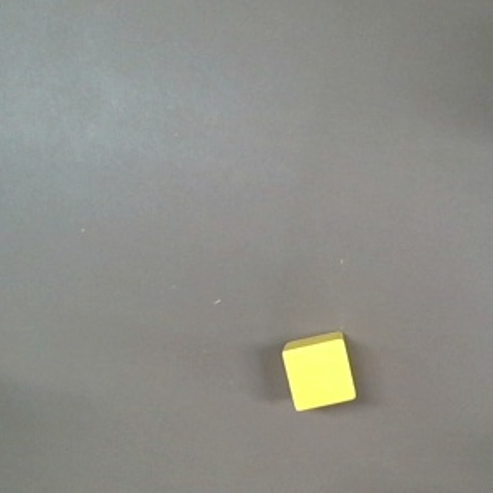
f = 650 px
A gripper closing on the block needs an opening of about 5.3 centimeters.
